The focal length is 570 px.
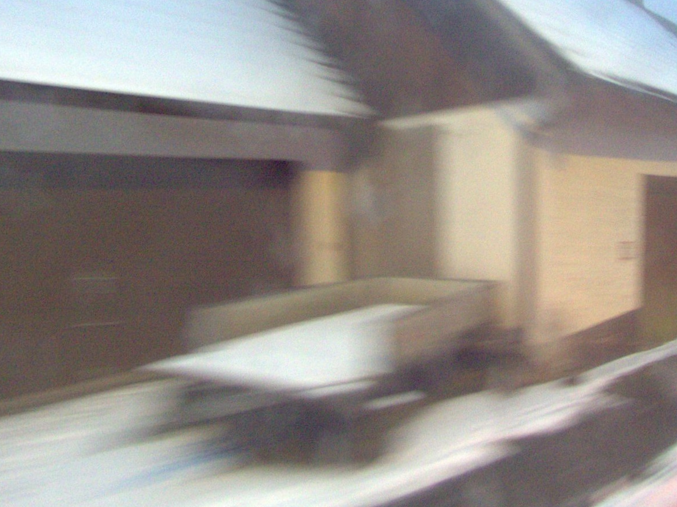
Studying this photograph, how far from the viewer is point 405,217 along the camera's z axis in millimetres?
6773

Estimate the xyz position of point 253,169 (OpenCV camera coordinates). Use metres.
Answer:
(-0.99, -0.96, 6.88)

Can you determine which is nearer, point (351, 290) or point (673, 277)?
point (351, 290)

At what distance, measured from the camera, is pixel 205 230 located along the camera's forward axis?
650cm

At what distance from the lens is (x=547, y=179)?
535 cm

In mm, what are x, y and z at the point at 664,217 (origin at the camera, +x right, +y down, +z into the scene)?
(4400, -466, 7347)

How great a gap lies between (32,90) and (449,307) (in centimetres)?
384

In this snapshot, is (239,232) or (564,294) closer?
(564,294)

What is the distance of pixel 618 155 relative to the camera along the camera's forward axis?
20.6ft

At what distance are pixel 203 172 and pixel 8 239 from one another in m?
1.95

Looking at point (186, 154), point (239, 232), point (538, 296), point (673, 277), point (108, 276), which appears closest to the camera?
point (538, 296)

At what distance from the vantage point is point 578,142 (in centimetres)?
567

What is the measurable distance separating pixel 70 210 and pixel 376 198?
3343 mm

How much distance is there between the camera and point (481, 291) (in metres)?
5.31

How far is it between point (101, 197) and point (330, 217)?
8.92 feet

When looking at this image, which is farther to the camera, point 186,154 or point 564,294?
point 186,154

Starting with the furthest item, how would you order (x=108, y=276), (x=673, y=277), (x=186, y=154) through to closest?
(x=673, y=277) > (x=186, y=154) > (x=108, y=276)

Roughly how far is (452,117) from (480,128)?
39cm

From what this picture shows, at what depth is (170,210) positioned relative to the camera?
625cm

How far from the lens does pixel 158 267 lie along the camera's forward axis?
6197 millimetres

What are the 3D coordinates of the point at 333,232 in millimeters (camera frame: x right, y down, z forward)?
(-48, -261, 7398)

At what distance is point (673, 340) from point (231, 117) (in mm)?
6519

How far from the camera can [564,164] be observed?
5.48 m
